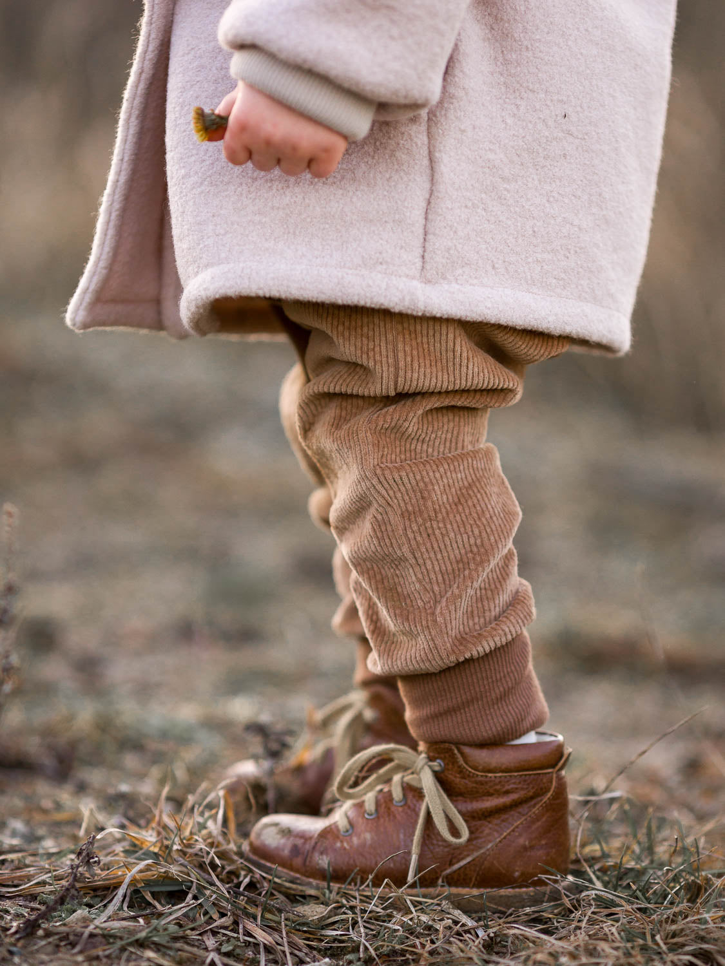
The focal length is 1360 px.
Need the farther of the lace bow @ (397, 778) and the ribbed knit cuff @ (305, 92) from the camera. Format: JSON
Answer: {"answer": "lace bow"}
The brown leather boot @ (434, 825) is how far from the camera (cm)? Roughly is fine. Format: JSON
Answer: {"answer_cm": 70}
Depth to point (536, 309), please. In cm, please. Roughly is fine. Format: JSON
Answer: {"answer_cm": 67}
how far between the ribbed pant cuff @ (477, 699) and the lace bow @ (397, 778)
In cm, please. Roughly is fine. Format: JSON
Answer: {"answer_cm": 7}
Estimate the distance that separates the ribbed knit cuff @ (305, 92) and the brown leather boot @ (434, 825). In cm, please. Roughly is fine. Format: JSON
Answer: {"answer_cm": 37}
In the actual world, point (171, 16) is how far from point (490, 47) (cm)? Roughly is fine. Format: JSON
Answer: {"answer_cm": 16}
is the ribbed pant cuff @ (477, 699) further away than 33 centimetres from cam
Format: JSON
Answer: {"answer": true}
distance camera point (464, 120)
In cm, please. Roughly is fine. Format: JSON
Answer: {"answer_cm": 66}
